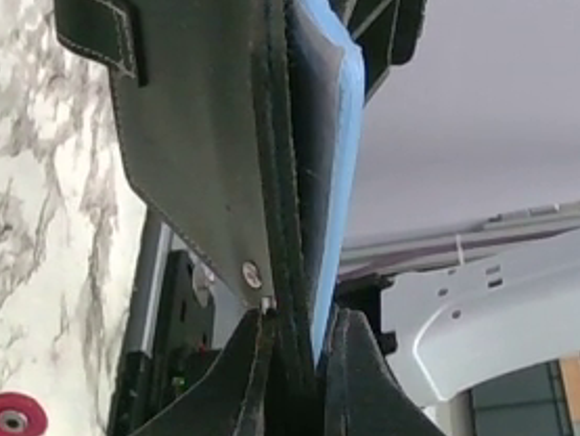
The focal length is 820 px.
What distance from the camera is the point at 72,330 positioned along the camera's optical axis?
15.96 inches

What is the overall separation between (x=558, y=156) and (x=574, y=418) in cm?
190.4

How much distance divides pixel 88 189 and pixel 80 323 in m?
0.074

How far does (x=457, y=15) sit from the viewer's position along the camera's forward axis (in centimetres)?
64.1

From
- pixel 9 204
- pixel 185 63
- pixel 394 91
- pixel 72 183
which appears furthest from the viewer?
pixel 394 91

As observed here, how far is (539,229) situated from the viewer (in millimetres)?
815

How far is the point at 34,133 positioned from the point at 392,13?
0.734 feet

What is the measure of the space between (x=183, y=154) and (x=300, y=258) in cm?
3.8

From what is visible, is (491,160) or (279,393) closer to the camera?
(279,393)

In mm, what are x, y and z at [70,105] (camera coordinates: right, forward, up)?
(-115, 438, 59)

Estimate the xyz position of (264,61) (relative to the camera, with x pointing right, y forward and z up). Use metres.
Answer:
(-0.003, 0.098, 0.018)

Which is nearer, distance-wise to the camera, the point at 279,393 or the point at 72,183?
the point at 279,393

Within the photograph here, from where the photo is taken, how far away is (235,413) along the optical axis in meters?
0.094

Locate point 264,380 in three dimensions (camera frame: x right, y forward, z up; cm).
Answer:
(-0.3, 10.6, -2.1)

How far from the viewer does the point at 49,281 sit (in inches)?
15.42

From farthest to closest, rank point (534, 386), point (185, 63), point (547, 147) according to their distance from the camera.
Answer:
1. point (534, 386)
2. point (547, 147)
3. point (185, 63)

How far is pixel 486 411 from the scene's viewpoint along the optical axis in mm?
2519

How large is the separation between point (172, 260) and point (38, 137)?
0.161 meters

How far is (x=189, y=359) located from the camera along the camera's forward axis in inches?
19.75

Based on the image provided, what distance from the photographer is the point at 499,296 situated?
425 mm

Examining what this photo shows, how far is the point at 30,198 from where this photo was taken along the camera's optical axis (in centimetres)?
38.5

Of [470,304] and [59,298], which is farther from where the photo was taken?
[470,304]

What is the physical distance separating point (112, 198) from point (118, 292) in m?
0.054
